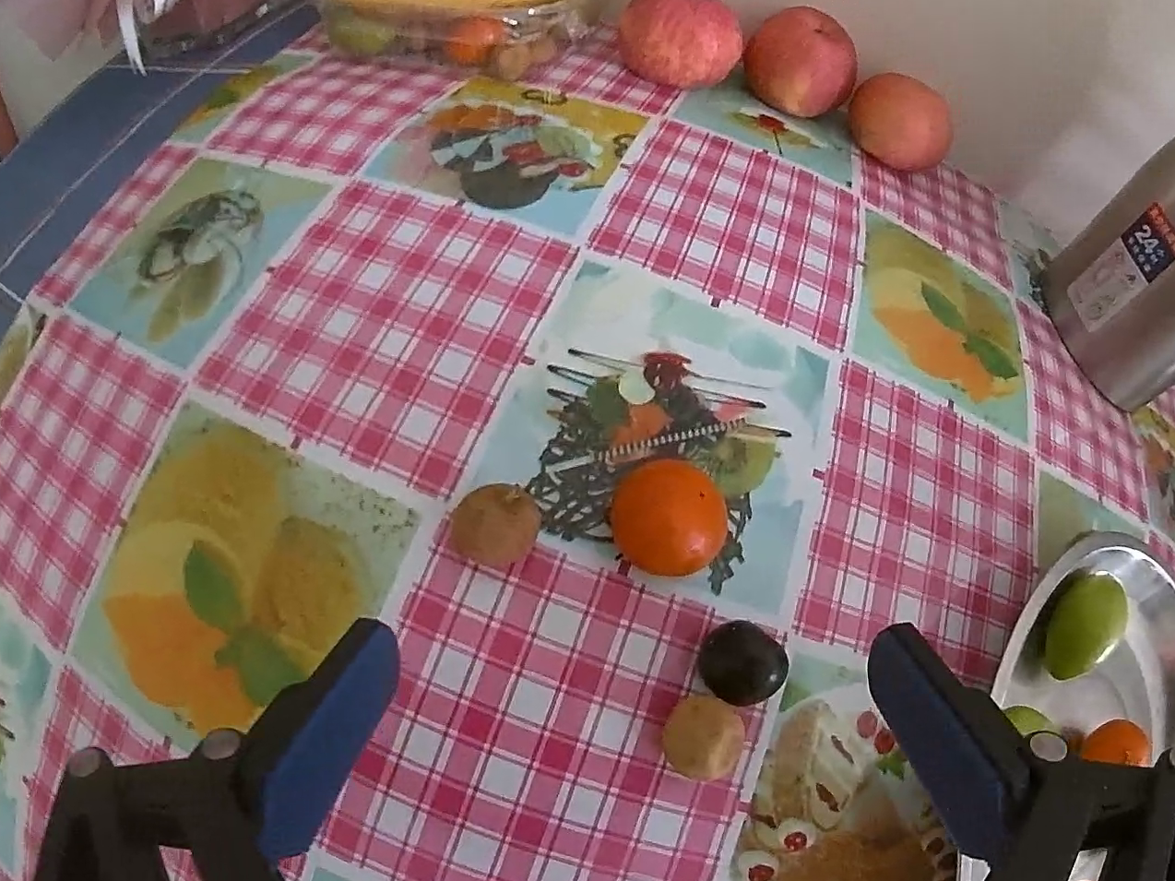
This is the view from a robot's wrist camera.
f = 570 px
| width (the brown fruit near (x=495, y=526)) | 3 centimetres |
| measured depth of the dark plum | 16 centimetres |
| the small tan fruit near (x=705, y=738) depth value | 14 centimetres |
| depth reading for the brown fruit near (x=495, y=526) | 16 centimetres |
